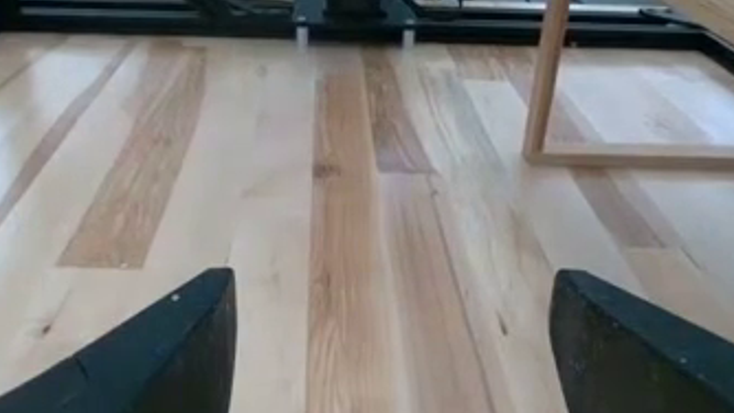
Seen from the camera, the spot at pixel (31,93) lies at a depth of 592 mm.
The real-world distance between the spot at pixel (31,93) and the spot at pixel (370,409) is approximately 442 mm.
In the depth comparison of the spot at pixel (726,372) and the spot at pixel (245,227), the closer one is the spot at pixel (726,372).
